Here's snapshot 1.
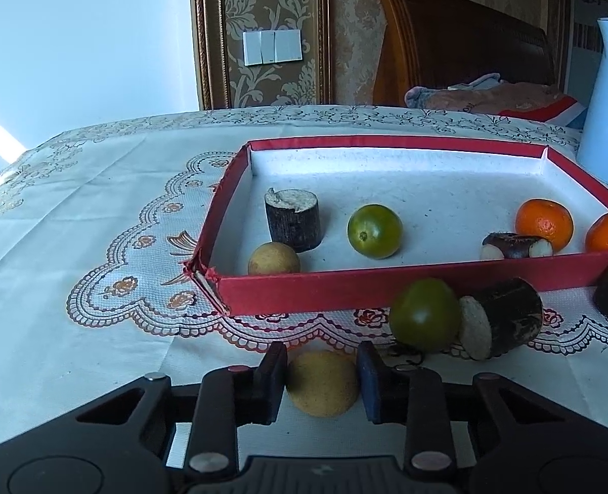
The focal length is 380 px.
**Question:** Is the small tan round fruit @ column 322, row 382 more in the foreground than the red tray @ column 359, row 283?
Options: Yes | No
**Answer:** Yes

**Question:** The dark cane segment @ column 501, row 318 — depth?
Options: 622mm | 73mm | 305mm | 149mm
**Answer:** 149mm

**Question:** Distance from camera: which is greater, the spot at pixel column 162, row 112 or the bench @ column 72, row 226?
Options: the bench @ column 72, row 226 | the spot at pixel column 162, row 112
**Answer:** the spot at pixel column 162, row 112

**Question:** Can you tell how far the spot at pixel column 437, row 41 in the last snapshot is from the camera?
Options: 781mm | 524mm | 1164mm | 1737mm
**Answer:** 1164mm

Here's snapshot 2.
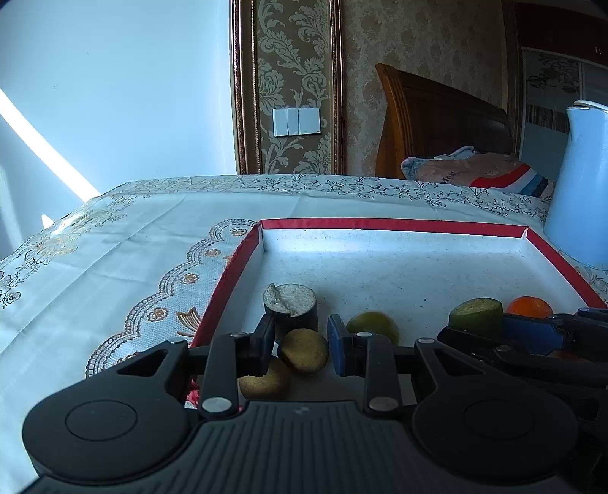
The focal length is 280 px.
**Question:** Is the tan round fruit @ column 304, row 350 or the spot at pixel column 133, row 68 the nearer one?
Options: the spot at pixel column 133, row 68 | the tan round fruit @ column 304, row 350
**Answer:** the tan round fruit @ column 304, row 350

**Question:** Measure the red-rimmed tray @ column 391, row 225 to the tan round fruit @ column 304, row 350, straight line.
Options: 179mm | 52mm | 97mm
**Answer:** 179mm

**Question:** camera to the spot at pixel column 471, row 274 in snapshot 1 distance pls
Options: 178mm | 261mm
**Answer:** 178mm

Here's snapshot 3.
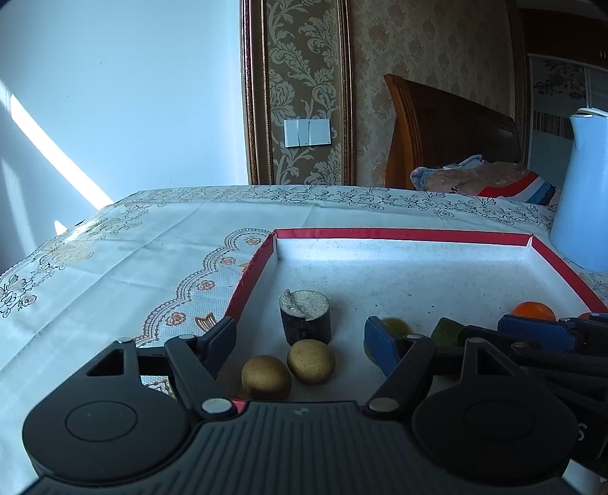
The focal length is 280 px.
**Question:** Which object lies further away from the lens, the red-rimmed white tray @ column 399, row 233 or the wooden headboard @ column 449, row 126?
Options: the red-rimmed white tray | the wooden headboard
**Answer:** the wooden headboard

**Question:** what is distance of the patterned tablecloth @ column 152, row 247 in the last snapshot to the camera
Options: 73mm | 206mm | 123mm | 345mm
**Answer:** 345mm

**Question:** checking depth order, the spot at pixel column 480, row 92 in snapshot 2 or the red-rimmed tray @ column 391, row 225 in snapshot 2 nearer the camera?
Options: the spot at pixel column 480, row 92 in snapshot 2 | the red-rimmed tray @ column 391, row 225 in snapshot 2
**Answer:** the red-rimmed tray @ column 391, row 225 in snapshot 2

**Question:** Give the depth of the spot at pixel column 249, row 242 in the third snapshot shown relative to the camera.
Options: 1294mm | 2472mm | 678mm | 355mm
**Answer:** 355mm

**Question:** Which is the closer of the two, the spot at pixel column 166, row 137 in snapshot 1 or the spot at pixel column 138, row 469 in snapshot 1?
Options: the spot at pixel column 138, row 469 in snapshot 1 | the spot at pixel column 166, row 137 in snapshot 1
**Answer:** the spot at pixel column 138, row 469 in snapshot 1

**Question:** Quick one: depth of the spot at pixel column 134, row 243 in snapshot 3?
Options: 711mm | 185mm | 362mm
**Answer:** 362mm

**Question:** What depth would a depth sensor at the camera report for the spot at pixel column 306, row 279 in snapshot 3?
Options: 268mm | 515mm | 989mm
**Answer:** 268mm

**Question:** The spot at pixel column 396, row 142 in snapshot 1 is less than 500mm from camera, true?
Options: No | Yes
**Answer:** Yes

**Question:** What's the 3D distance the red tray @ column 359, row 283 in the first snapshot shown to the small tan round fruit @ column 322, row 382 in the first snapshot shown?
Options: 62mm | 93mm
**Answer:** 62mm

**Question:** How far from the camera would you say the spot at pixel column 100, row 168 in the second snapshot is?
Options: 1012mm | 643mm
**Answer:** 643mm

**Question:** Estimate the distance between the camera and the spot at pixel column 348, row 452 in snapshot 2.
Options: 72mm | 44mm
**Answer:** 44mm

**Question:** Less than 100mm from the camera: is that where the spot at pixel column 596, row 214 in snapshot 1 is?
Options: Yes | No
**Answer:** No

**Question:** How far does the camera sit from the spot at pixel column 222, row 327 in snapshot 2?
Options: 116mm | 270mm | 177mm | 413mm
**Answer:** 177mm

